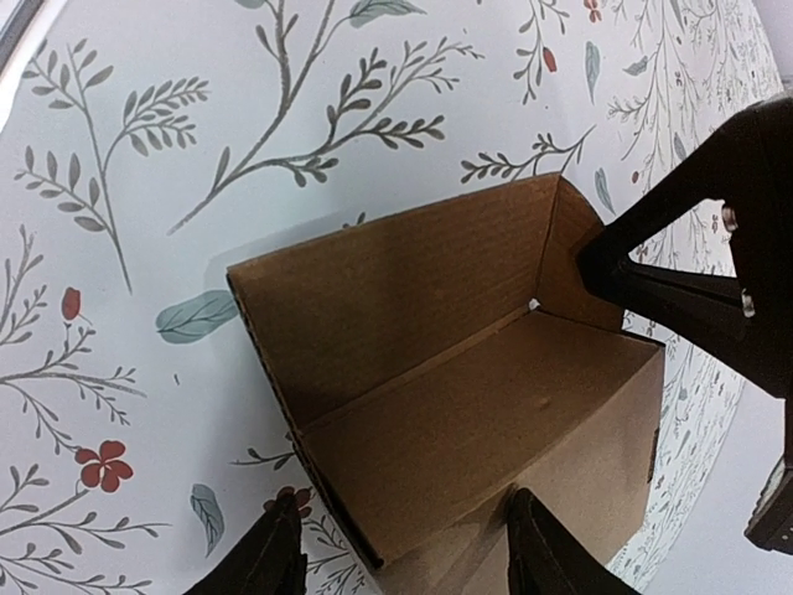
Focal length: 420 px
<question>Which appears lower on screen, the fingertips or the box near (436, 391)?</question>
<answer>In the shot, the fingertips appear lower than the box near (436, 391).</answer>
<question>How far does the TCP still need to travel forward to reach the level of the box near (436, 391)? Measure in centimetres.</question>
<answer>Estimated 4 cm.</answer>
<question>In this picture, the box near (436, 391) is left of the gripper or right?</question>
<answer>That's right.</answer>
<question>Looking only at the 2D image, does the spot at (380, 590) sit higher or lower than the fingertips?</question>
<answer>In the 2D image, the spot at (380, 590) appears lower than the fingertips.</answer>
